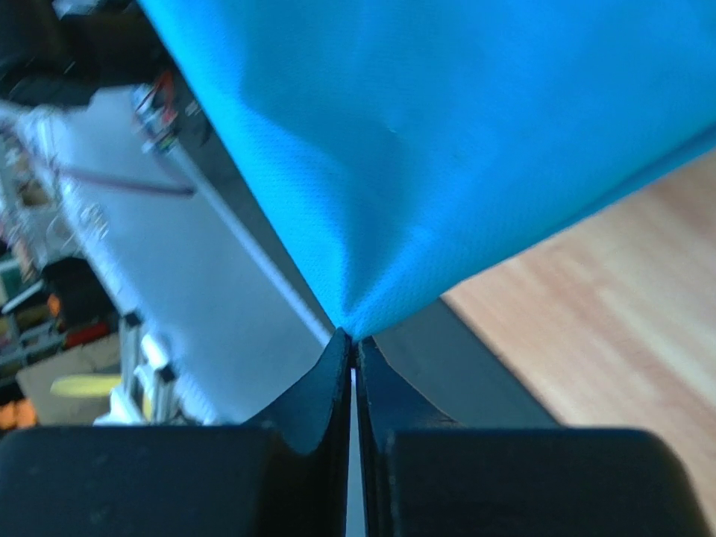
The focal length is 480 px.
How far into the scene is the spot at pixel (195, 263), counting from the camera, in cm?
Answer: I'd estimate 53.6 cm.
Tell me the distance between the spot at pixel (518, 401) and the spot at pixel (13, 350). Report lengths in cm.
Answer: About 480.0 cm.
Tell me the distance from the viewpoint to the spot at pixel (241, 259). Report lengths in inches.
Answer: Close to 17.8 in.
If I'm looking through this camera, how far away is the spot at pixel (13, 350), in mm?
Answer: 3995 mm from the camera.
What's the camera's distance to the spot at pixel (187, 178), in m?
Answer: It's about 0.477 m away.
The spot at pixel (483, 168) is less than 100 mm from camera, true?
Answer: no
